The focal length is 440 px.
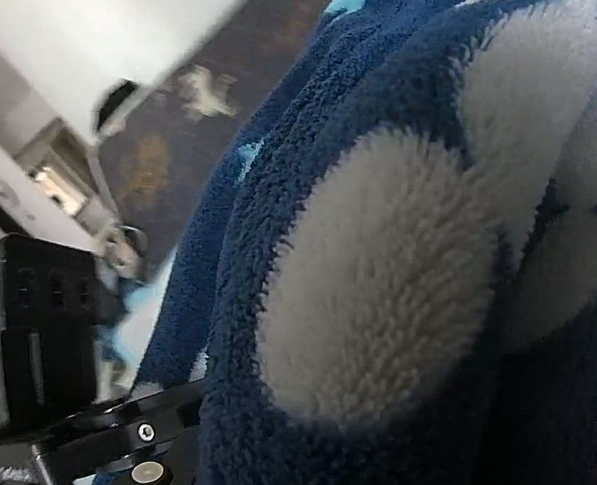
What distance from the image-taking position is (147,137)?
4.128 ft

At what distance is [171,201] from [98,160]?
486 millimetres

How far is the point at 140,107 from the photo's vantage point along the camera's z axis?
4.142 feet

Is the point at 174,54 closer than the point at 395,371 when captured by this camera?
No

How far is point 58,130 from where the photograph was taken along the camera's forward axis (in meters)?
3.42

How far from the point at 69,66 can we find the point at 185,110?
2.452ft

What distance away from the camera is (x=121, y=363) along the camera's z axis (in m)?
1.12

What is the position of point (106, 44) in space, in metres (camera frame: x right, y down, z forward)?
(-0.675, -0.665, 1.299)

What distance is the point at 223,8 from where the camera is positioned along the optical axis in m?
1.05

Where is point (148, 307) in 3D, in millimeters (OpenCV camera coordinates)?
(-399, 164, 1115)

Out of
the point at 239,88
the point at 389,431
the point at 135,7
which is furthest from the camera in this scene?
the point at 135,7

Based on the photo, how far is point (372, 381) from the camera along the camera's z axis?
5.1 cm

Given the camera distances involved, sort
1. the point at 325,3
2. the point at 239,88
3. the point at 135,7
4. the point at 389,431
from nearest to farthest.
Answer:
the point at 389,431 < the point at 325,3 < the point at 239,88 < the point at 135,7

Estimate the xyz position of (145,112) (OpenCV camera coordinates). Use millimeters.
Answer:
(-472, -390, 1250)

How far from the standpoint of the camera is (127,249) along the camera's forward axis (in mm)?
1290

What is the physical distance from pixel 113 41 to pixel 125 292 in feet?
2.68

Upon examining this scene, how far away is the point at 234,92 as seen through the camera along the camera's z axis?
3.143ft

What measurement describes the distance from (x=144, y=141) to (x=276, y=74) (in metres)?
0.61

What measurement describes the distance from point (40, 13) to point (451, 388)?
6.064 feet

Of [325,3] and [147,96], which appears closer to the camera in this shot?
[325,3]

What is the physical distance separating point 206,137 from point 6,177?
2.56 meters

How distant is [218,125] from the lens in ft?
3.30

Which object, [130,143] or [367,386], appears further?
[130,143]
